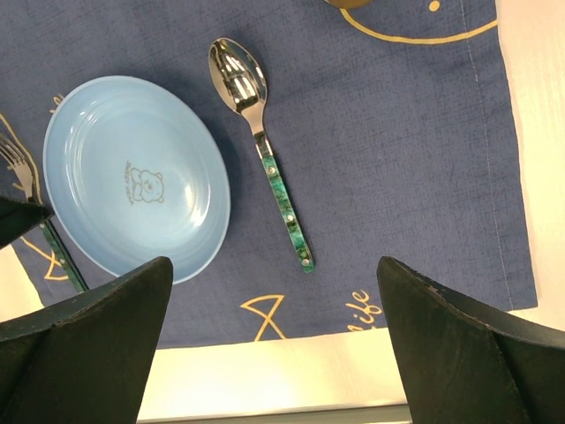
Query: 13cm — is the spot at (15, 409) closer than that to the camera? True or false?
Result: True
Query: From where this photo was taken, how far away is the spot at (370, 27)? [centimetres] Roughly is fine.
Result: About 25cm
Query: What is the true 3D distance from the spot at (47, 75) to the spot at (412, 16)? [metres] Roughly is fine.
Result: About 0.33m
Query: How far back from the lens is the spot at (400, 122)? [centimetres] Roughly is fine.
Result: About 27cm
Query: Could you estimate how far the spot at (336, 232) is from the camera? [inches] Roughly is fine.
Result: About 12in
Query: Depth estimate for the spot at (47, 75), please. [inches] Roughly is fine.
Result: About 13in
